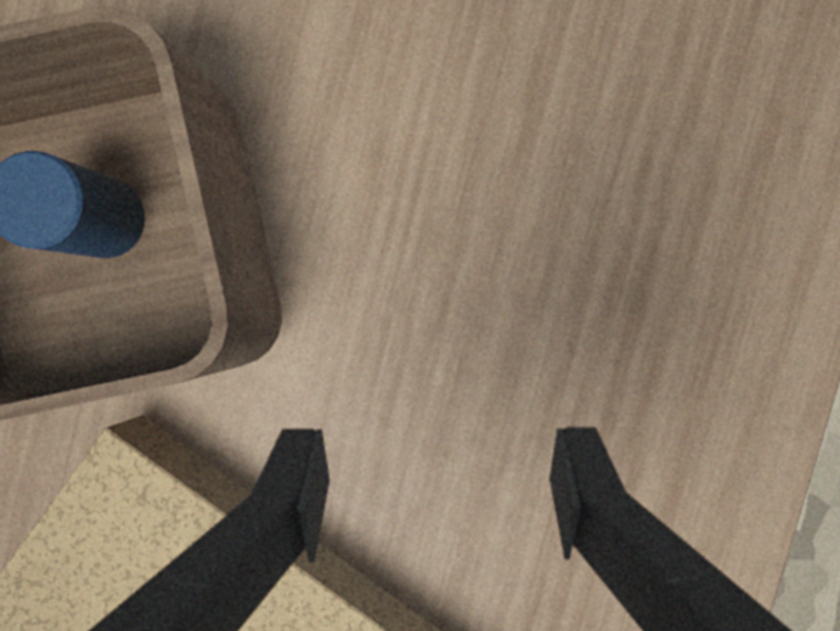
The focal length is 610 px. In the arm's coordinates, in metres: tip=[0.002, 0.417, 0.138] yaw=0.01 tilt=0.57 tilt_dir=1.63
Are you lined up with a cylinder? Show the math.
Cylinder: at (66, 207)
Spot straight below the gripper: (450, 375)
Error right in the picture ≈ -0.132 m
Error up in the picture ≈ 0.063 m
Picture right, in the arm's axes = (cos(yaw), sin(yaw)) = (cos(0.01), sin(0.01)) = (1.000, 0.010)
Picture up, in the arm's axes = (-sin(yaw), cos(yaw)) = (-0.010, 1.000)
Move = error right × picture right + error up × picture up = -0.132 × (1.000, 0.010) + 0.063 × (-0.010, 1.000) = (-0.133, 0.062) m
Goal = tip + move = (0.002, 0.417) + (-0.133, 0.062) = (-0.131, 0.479) m
Length of the move = √((-0.133)² + 0.062²) = 0.147 m
Lined up (within 0.02 m)? 0.147 ≥ 0.02, so no
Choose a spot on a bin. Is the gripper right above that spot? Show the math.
Bin: at (156, 286)
Spot straight below the gripper: (450, 375)
Error right in the picture ≈ -0.124 m
Error up in the picture ≈ 0.038 m
Picture right, in the arm's axes = (cos(yaw), sin(yaw)) = (cos(0.01), sin(0.01)) = (1.000, 0.010)
Picture up, in the arm's axes = (-sin(yaw), cos(yaw)) = (-0.010, 1.000)
Move = error right × picture right + error up × picture up = -0.124 × (1.000, 0.010) + 0.038 × (-0.010, 1.000) = (-0.124, 0.037) m
Goal = tip + move = (0.002, 0.417) + (-0.124, 0.037) = (-0.122, 0.454) m
Length of the move = √((-0.124)² + 0.037²) = 0.129 m
Lined up (within 0.02 m)? 0.129 ≥ 0.02, so no
